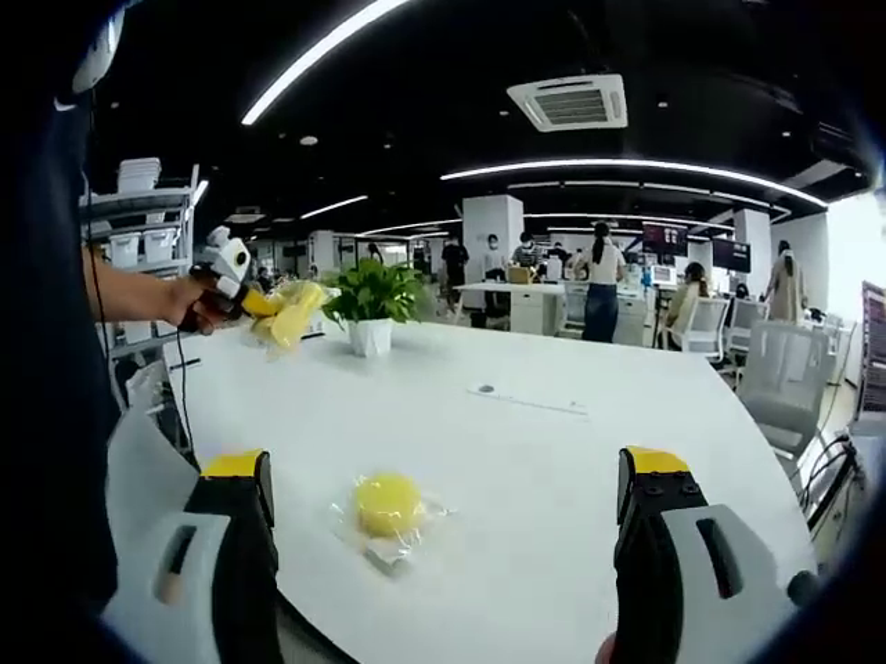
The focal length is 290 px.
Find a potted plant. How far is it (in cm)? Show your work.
Pixel: (377, 296)
Opposite edges: (348, 324), (417, 271)
Apparent size = √((417 − 348)² + (324 − 271)²) = 87 px
Real size ≈ 28.6 cm
Distance from the camera = focal length × real size / apparent size = 290 × 28.6 / 87 = 95.3 cm
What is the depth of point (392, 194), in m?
5.061
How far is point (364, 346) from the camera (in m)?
0.924
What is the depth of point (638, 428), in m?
0.444
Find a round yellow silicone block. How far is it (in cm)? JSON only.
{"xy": [389, 498], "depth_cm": 28.7}
